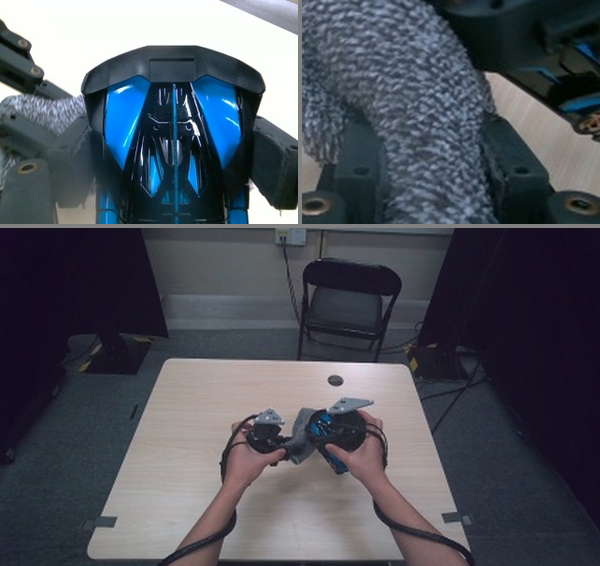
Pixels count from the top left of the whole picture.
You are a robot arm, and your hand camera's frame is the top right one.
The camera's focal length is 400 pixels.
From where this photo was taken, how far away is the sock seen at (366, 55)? 9.4 centimetres
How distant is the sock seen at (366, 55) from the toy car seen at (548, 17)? 4.2 centimetres
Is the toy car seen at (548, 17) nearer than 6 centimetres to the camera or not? no
